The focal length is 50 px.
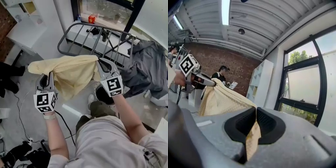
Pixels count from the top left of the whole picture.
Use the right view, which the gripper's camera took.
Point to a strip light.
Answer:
[226,13]

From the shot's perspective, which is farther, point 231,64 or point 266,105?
point 231,64

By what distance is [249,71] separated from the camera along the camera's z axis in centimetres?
211.3

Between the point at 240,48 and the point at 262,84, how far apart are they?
1.700m

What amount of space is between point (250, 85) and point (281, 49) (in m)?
1.573

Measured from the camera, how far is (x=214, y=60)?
1.694m

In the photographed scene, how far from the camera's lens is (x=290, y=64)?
1059mm

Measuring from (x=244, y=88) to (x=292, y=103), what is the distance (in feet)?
5.574

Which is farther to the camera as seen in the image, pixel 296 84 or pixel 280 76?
pixel 280 76

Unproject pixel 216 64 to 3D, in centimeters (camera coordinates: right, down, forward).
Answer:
(-146.0, -78.8, 171.3)

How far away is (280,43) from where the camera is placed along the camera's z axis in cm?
112.6

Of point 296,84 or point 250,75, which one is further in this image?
point 250,75

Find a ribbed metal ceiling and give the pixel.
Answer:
(252,26)

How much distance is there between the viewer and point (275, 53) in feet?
4.258

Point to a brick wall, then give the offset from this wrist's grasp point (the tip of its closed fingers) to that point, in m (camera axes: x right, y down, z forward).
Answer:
(218, 62), offset (-1.365, -0.925, 1.633)

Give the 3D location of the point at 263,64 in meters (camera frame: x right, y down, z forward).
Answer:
(0.271, -0.493, 1.176)

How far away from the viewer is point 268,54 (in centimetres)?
182.2

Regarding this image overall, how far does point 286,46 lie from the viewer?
107.0cm

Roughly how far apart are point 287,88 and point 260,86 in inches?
27.21

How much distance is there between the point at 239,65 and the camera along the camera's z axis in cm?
198.4
